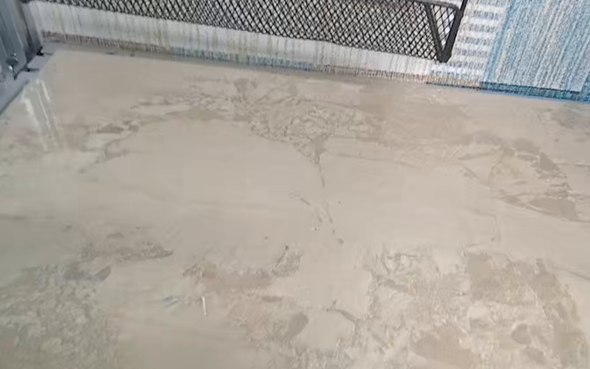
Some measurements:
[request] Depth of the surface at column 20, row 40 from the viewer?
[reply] Approximately 48.0 cm.
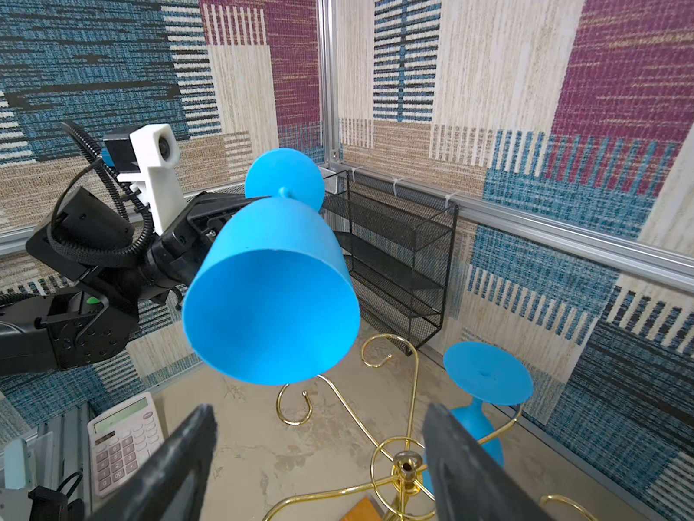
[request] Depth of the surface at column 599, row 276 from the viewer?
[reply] Approximately 48.7 cm.
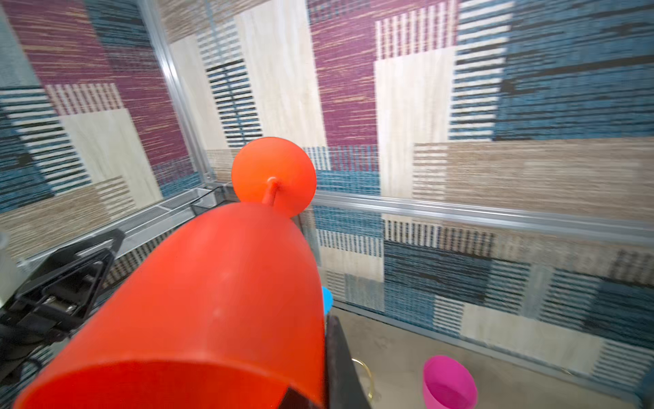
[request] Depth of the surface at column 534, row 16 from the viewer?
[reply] Approximately 34.0 cm.
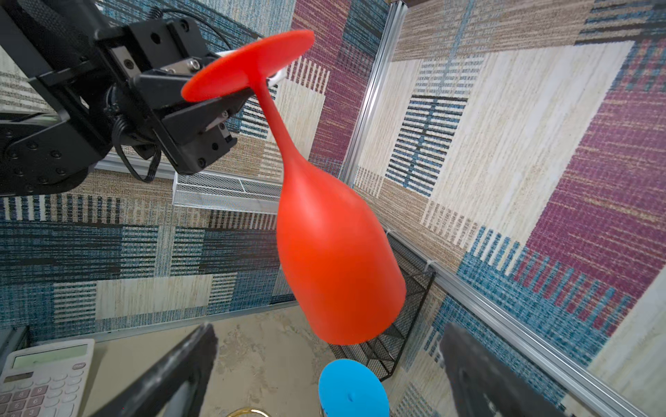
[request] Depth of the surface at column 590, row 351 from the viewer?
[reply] Approximately 34.6 cm.
